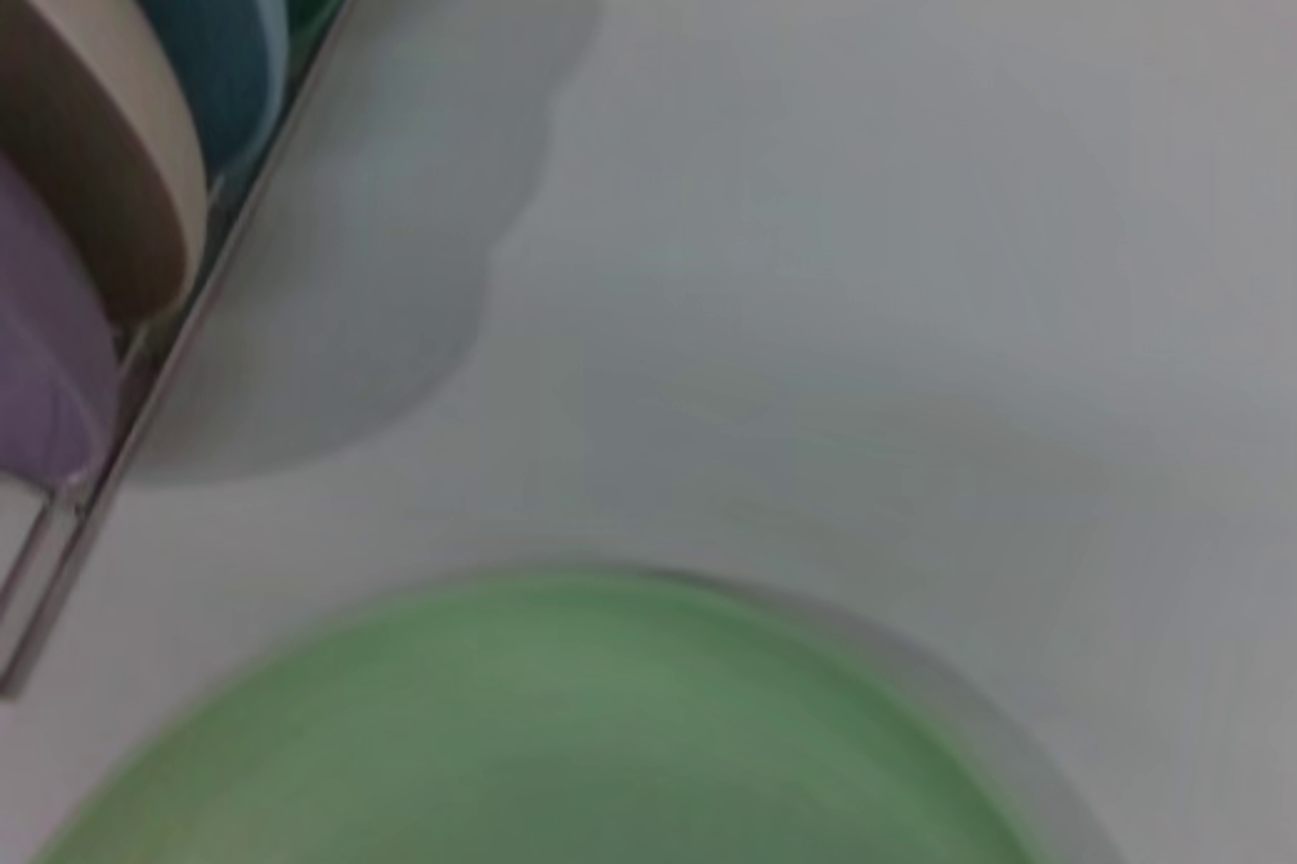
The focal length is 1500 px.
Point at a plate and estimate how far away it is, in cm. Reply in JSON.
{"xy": [551, 842], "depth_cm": 27.2}
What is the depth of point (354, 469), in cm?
30.8
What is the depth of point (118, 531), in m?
0.31
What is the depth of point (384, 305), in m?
0.32
